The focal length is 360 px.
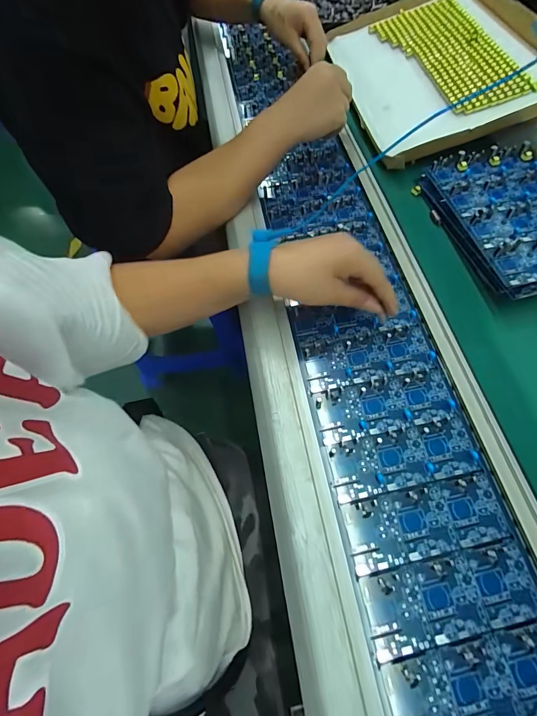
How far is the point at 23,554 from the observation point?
0.18 metres

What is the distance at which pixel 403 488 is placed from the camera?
313mm

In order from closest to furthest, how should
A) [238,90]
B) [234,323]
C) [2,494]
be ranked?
1. [2,494]
2. [238,90]
3. [234,323]

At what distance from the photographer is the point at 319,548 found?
29.3 centimetres

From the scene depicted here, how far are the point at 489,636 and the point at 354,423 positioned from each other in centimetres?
17.0

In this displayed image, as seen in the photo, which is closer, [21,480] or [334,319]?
[21,480]

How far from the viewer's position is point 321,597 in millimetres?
284

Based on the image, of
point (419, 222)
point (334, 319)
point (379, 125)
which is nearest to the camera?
point (334, 319)

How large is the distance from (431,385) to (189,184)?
346 millimetres

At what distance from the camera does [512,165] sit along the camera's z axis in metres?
0.40

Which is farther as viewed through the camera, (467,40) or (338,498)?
(467,40)

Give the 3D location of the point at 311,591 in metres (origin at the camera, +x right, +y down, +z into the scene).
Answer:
(0.033, 0.167, 0.287)

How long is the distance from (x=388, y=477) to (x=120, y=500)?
0.691 ft

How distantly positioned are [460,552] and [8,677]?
0.945ft

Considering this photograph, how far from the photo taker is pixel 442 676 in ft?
0.89

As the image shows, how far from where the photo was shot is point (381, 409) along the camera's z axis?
1.115 ft

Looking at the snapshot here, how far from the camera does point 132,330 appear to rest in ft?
1.07

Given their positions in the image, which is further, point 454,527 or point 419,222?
point 419,222

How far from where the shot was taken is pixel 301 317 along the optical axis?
383 mm

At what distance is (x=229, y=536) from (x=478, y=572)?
0.23 meters

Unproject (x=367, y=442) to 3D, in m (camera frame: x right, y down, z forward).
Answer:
(0.091, 0.072, 0.330)

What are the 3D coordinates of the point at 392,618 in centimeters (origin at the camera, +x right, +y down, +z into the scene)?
(9.3, 18.5, 28.4)

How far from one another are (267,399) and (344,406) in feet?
0.24
